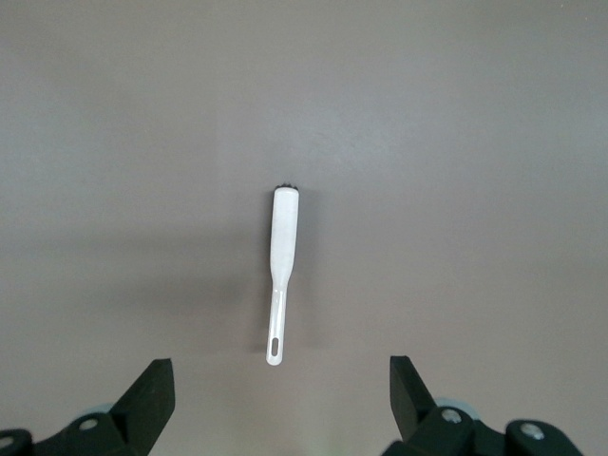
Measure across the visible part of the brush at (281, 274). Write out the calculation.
True size ≈ 28.2 cm
Edges: (276, 365), (286, 186)
Size in pixels = √((286 - 276)² + (365 - 186)²) = 179 px
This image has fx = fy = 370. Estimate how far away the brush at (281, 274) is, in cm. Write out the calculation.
Depth = focal length × true size / size in pixels = 370 × 28.2 / 179 = 58.3 cm
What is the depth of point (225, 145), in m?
0.60
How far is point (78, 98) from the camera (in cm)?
57.4
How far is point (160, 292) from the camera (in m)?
0.63
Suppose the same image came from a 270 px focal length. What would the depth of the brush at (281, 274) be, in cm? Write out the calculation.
Depth = focal length × true size / size in pixels = 270 × 28.2 / 179 = 42.5 cm
